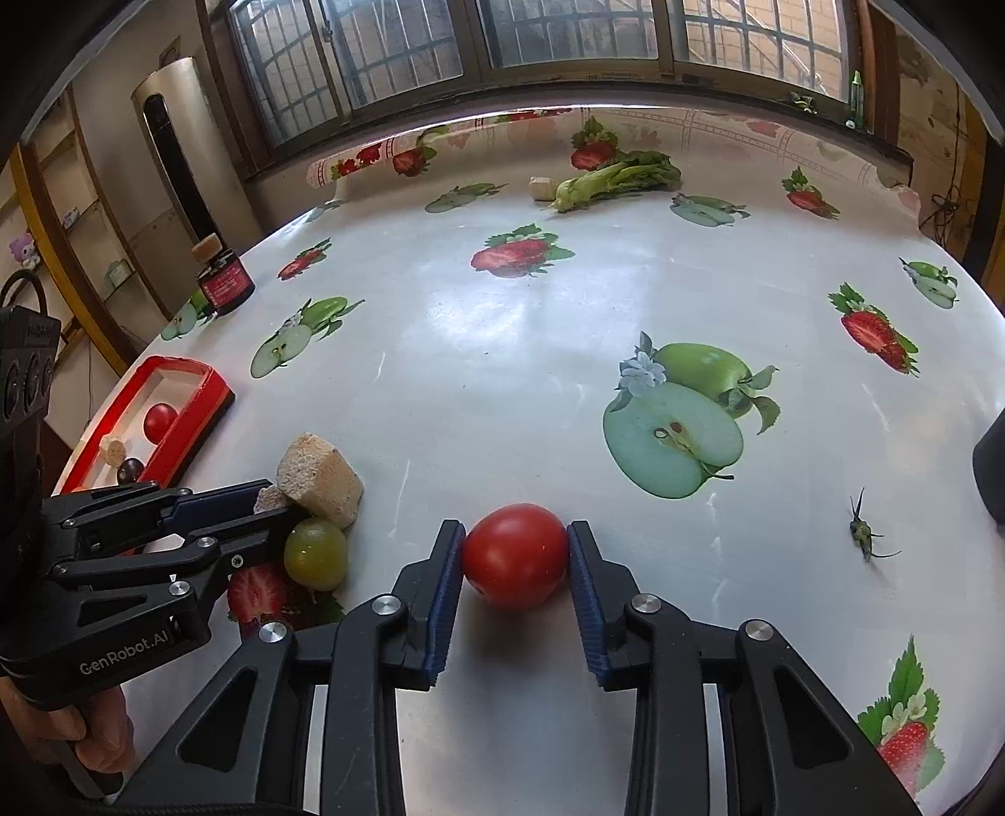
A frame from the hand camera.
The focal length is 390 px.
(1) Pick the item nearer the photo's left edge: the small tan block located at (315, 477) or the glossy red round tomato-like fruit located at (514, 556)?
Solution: The small tan block.
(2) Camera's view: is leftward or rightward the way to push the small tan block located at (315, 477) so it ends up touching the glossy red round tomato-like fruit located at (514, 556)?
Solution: Rightward.
